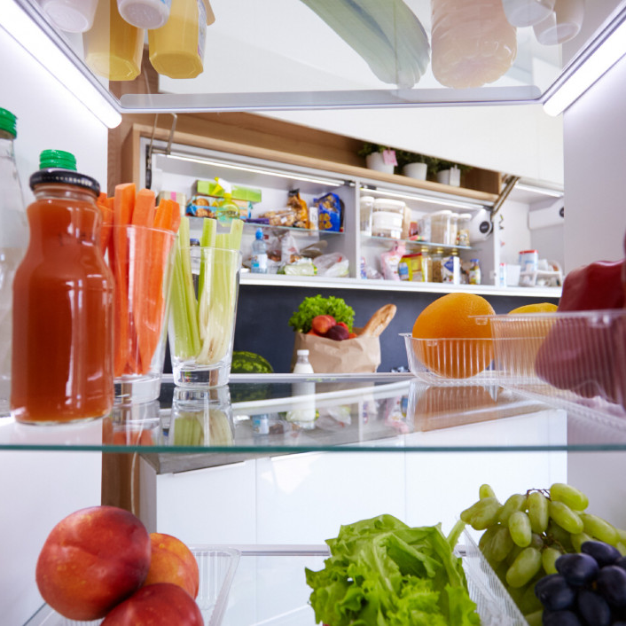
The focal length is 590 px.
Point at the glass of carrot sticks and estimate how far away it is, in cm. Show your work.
Location: (139, 286)
Edges: (134, 185), (139, 402)
Span in the image = sqrt((139 - 134)^2 + (402 - 185)^2) = 217 px
Actual span: about 17.7 cm
Depth = focal length * actual span / span in the image = 590 * 17.7 / 217 = 48.1 cm
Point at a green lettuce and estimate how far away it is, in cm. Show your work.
Location: (390, 577)
Edges: (306, 572), (465, 584)
Span in the image = sqrt((465 - 306)^2 + (584 - 572)^2) = 159 px
Actual span: about 13.6 cm
Depth = focal length * actual span / span in the image = 590 * 13.6 / 159 = 50.5 cm
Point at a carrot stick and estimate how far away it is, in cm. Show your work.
Location: (121, 276)
Edges: (121, 375), (124, 183)
Span in the image = sqrt((124 - 121)^2 + (375 - 183)^2) = 192 px
Actual span: about 15.5 cm
Depth = focal length * actual span / span in the image = 590 * 15.5 / 192 = 47.6 cm
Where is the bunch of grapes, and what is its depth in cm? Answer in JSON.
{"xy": [539, 535], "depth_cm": 56.4}
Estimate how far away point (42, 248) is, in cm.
38.1
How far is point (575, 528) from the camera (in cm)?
55.3
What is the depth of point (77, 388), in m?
0.372
